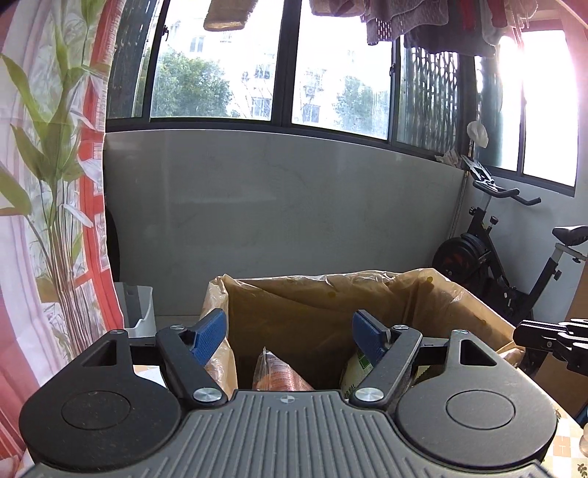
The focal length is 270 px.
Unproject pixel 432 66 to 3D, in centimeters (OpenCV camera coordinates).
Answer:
(113.4, -142.8, 158.4)

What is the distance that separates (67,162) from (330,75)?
4.835ft

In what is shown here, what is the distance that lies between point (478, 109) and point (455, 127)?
0.865 ft

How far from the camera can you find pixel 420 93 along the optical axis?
160.0cm

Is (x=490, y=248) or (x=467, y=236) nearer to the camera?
(x=490, y=248)

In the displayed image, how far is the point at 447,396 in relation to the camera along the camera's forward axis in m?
0.05

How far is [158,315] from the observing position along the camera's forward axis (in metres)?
1.40

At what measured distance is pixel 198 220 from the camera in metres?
1.30

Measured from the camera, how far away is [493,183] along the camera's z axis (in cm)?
128.9

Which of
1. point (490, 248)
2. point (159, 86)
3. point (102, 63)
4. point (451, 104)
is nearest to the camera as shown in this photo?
point (102, 63)

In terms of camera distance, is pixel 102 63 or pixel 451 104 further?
pixel 451 104

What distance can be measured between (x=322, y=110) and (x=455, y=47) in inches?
34.11

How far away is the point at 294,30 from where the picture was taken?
122.2 centimetres

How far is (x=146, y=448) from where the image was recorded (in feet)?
0.13

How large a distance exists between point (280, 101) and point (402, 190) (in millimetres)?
903

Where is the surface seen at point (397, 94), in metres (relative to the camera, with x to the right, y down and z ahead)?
(0.717, -1.017, 1.502)

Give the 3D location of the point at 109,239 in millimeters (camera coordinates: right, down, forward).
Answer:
(-787, -41, 1030)

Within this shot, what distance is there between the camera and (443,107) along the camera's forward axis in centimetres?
170.4

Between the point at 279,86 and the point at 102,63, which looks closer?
the point at 102,63

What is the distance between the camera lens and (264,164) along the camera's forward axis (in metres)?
1.31

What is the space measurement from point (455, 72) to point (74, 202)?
2624 mm

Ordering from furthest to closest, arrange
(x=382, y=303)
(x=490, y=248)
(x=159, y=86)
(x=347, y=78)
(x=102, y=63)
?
(x=347, y=78) > (x=490, y=248) > (x=159, y=86) > (x=102, y=63) > (x=382, y=303)
